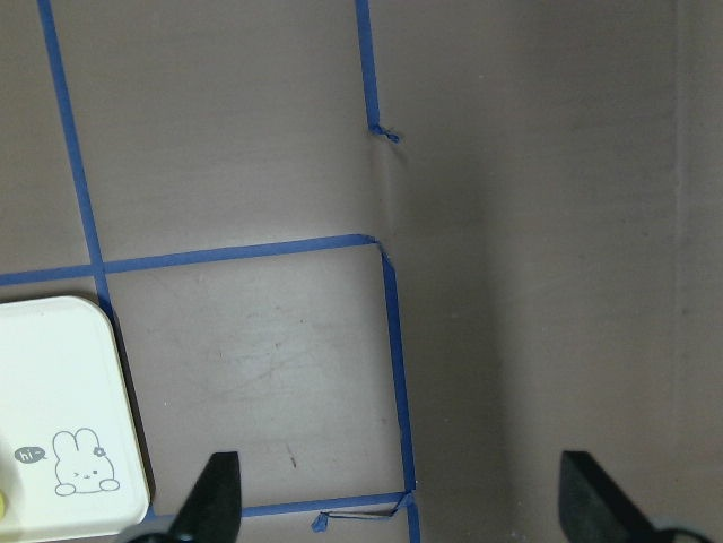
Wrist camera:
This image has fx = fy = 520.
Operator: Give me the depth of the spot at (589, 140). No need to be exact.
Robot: 414 mm.
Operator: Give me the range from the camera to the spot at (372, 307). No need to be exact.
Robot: 441 mm.
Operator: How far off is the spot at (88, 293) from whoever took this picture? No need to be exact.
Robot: 439 mm.
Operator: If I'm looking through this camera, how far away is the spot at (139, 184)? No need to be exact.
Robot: 422 mm.
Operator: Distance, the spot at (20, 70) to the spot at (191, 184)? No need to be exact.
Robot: 155 mm.
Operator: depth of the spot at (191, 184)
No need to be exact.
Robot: 422 mm.
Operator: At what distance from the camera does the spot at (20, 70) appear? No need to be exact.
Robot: 405 mm.
